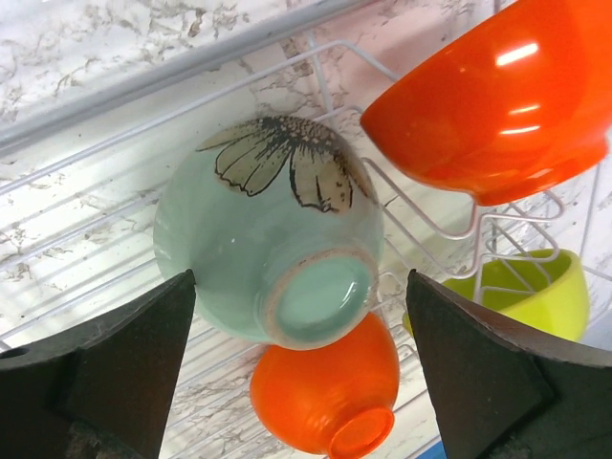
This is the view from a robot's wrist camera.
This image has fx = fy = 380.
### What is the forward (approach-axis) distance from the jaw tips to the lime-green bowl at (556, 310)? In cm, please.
approx. 1.2 centimetres

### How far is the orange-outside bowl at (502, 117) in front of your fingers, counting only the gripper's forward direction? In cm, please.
approx. 2.8 centimetres

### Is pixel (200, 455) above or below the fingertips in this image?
below

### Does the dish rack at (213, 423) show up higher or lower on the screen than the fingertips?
lower

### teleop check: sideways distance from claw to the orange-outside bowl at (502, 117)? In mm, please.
right 68 millimetres

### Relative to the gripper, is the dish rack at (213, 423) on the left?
yes

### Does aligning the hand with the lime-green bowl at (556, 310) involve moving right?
yes

